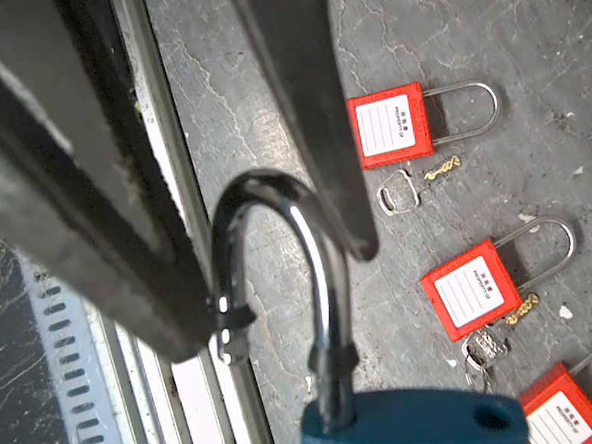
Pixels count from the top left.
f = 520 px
The spot at pixel x=440, y=432 lies at roughly 8 cm from the camera.
The spot at pixel x=180, y=48 lies at roughly 35 cm from the camera.
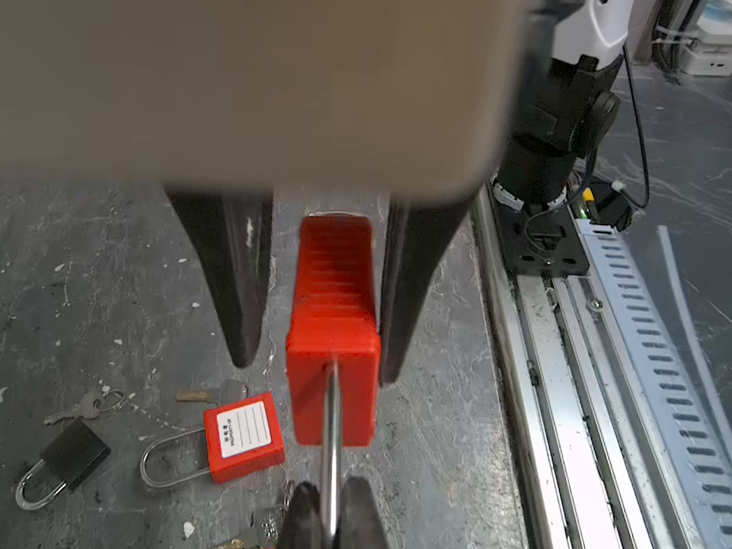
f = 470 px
The steel shackle at pixel x=331, y=426 lies at roughly 10 cm from the camera.
The spot at pixel x=682, y=229 lies at roughly 47 cm from the camera.
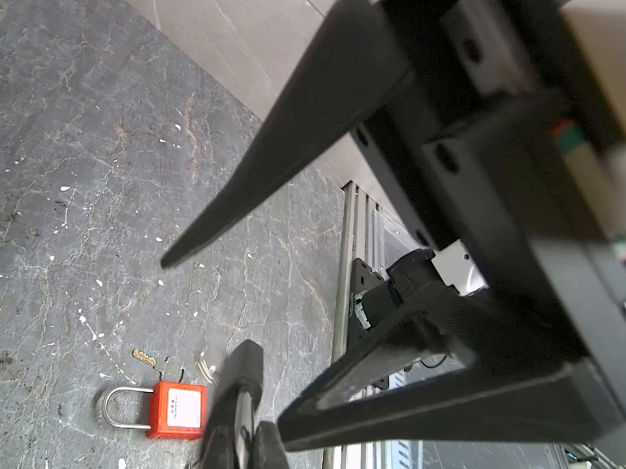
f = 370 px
The key at pixel x=247, y=366 lies at roughly 11 cm from the camera.
The spot at pixel x=415, y=299 lies at roughly 14 cm from the camera.
